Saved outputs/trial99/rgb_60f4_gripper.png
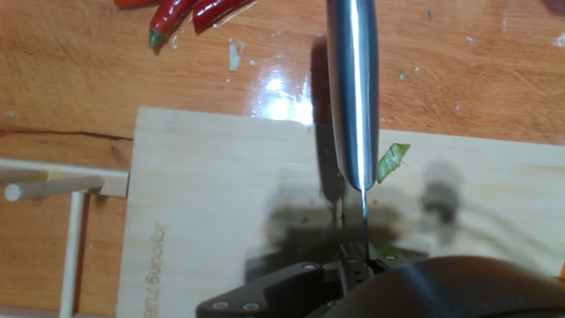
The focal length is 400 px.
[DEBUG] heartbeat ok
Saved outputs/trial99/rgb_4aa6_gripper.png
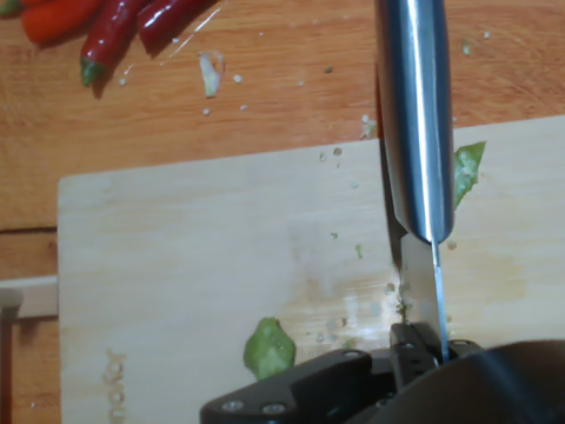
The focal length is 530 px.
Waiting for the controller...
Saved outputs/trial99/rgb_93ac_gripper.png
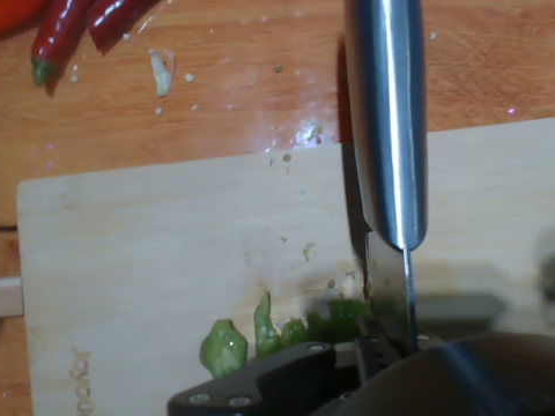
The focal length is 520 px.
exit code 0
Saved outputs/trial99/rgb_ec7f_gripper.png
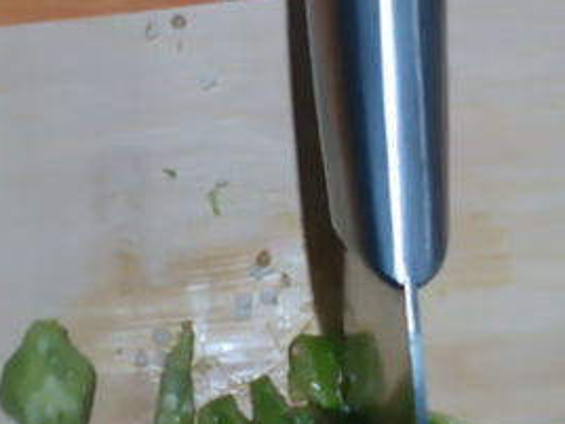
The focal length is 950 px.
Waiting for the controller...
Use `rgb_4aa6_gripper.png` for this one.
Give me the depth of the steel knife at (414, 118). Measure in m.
Looks like 0.165 metres.
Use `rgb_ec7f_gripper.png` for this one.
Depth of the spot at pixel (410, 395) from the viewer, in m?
The depth is 0.155 metres.
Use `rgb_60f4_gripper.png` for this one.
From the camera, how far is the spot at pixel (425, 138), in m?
About 0.298 metres from the camera.
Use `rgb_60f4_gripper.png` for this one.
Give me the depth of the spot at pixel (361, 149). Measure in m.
It's about 0.169 metres away.
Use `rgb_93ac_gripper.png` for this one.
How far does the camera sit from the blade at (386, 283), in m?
It's about 0.176 metres away.
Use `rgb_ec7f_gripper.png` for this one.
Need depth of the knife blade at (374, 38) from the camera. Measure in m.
It's roughly 0.164 metres from the lens.
